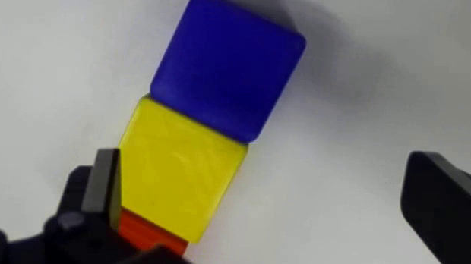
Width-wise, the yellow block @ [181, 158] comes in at 5 cm.
